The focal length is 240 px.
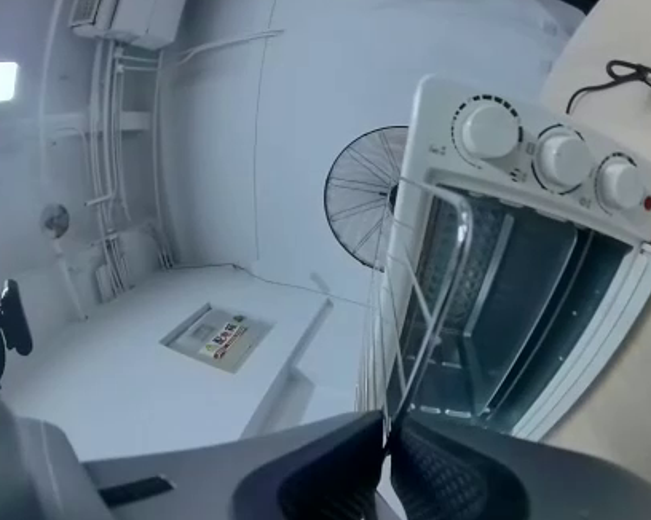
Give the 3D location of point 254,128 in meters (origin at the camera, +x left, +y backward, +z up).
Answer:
(0.525, -1.653, 0.924)

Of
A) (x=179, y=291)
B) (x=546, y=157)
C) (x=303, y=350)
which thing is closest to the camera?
(x=546, y=157)

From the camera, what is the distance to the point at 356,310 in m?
1.740

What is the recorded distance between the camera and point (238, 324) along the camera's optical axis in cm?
154.8

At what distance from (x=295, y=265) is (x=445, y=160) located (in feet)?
5.892

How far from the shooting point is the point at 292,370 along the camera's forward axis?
1.253m

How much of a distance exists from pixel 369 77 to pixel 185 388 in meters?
1.938

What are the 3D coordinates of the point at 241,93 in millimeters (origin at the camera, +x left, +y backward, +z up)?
(636, -1587, 1178)

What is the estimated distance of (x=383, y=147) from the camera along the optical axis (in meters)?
1.035

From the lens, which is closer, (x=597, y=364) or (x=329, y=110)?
(x=597, y=364)

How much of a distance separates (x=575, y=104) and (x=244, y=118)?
186.7 cm

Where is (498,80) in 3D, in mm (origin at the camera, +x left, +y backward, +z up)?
(-928, -1021, 1108)

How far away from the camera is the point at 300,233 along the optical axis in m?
1.810

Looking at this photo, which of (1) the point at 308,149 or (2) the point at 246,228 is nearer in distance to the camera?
(1) the point at 308,149

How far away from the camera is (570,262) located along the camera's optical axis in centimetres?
19.0

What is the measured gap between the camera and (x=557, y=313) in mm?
207

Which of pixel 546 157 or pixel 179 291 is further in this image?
pixel 179 291

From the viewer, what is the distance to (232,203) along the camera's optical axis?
6.304 feet

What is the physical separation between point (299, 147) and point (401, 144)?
81.2 centimetres

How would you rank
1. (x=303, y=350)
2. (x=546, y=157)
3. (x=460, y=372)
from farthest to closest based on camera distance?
(x=303, y=350) → (x=460, y=372) → (x=546, y=157)

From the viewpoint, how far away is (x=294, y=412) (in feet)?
3.588

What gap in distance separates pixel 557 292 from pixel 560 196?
0.156 meters

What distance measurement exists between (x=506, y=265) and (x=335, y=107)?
4.828ft
